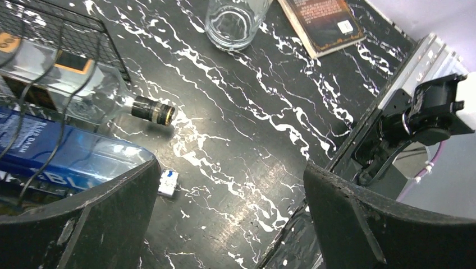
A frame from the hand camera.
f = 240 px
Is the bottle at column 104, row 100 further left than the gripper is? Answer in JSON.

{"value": true}

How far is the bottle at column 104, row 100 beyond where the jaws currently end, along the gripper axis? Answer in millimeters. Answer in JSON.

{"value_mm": 150}

